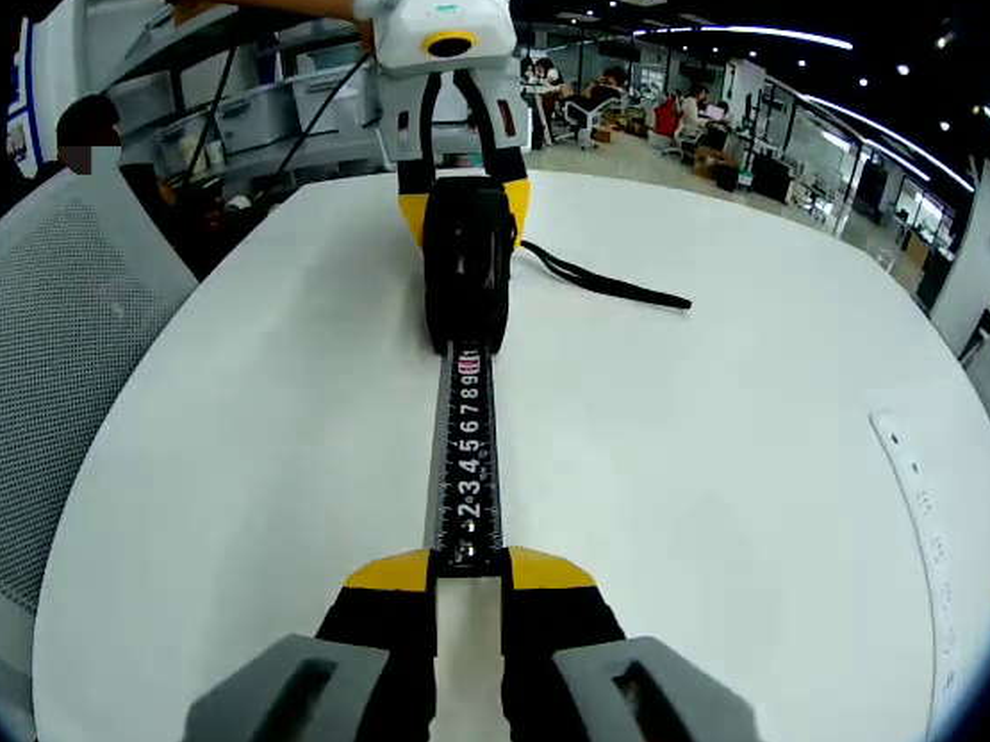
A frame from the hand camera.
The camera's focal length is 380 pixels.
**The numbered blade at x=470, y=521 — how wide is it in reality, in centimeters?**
Approximately 2.1 centimeters.

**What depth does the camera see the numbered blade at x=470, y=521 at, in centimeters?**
13.0 centimeters or so.

